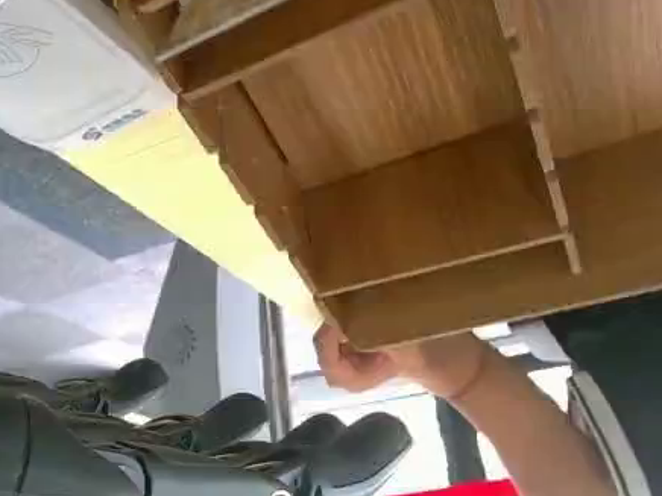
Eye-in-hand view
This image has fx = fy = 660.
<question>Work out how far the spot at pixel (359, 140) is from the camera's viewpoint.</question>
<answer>about 28.1 centimeters</answer>
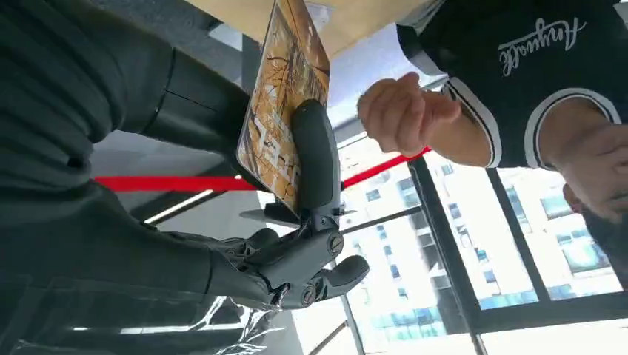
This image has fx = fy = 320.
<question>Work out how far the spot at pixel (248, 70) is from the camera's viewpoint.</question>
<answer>about 151.8 centimeters</answer>
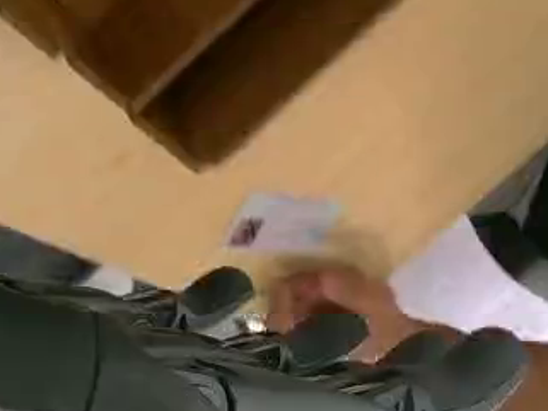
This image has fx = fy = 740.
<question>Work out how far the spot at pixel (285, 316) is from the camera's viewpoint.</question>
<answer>about 58.6 centimeters</answer>
